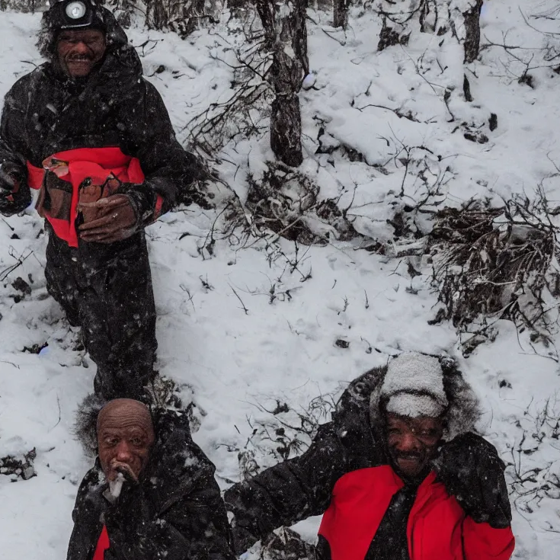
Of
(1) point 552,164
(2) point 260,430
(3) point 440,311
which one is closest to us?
(2) point 260,430

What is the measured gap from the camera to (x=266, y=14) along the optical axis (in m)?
5.18

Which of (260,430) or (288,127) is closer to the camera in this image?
(260,430)

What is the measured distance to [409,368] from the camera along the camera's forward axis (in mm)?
2496

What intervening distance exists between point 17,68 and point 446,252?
194 inches

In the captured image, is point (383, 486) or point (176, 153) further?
point (176, 153)

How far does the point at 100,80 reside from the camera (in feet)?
11.2

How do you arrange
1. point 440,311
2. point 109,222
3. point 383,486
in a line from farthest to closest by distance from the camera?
point 440,311 → point 109,222 → point 383,486

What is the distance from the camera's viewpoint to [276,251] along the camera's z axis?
5.20 meters

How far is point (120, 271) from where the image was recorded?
3.65 metres

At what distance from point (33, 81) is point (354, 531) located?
9.55 feet

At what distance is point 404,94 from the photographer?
6.38 m

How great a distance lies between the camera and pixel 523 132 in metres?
6.06

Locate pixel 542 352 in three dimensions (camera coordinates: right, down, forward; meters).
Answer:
(1.87, 0.52, 4.53)

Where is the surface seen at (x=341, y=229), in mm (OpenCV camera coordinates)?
(521, -426, 5325)

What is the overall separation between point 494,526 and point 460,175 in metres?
3.76

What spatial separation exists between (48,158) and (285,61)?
8.04 feet

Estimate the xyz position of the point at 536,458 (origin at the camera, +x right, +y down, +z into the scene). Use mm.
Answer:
(1577, 1100, 3902)

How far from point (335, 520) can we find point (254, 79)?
475cm

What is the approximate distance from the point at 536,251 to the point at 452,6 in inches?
128

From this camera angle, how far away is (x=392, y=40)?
7.21m

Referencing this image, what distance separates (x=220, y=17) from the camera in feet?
27.2

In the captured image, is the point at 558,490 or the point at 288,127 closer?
the point at 558,490
